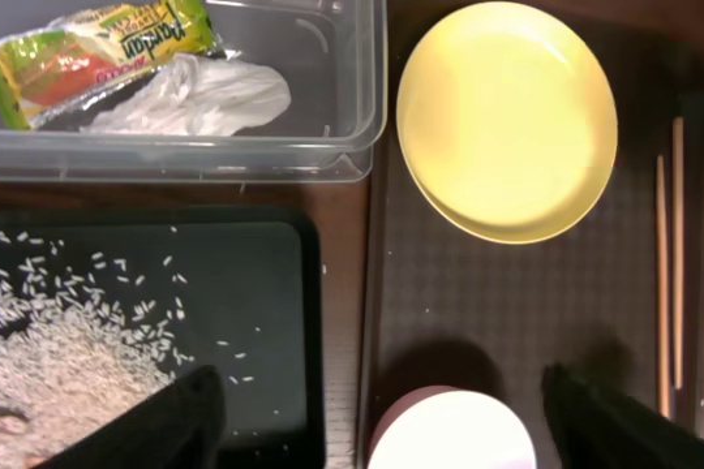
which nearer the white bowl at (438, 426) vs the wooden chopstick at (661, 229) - The white bowl.
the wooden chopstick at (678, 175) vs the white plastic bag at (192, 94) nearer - The white plastic bag.
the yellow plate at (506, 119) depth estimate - 33.9 centimeters.
